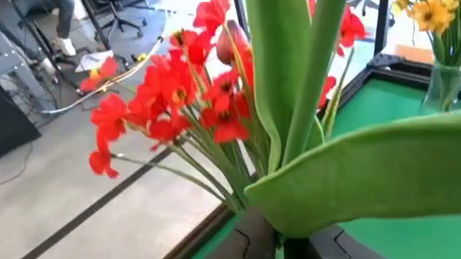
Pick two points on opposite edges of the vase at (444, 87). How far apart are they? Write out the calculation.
True span: about 4.1 cm
Endpoints: (429, 83), (458, 92)
Span in pixels = sqrt((458 - 429)^2 + (92 - 83)^2) = 30 px
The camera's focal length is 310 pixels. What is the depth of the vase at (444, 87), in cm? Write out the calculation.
Depth = focal length * true span / span in pixels = 310 * 4.1 / 30 = 42.4 cm
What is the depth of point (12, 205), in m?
1.91
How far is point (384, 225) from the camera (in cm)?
39.7
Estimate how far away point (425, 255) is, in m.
0.36
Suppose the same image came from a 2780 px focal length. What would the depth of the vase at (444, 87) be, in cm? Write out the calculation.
Depth = focal length * true span / span in pixels = 2780 * 4.1 / 30 = 379.9 cm
